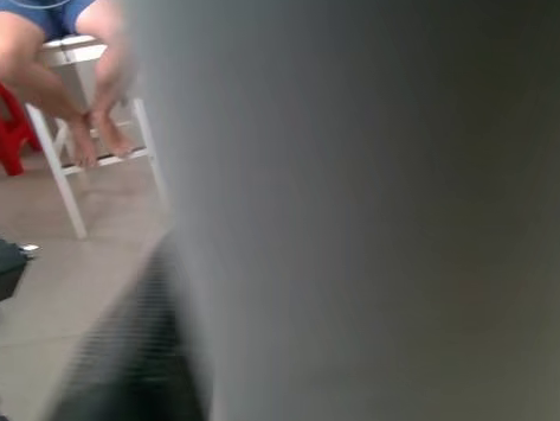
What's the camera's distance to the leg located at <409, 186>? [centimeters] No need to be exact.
5 centimeters.
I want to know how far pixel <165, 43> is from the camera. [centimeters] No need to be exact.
6 centimeters.
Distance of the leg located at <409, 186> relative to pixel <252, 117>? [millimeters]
19 millimeters.
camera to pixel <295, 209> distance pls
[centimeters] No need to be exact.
6 centimeters.
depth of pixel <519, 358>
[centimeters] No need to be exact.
6 centimeters.
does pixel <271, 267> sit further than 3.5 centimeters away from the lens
Yes.
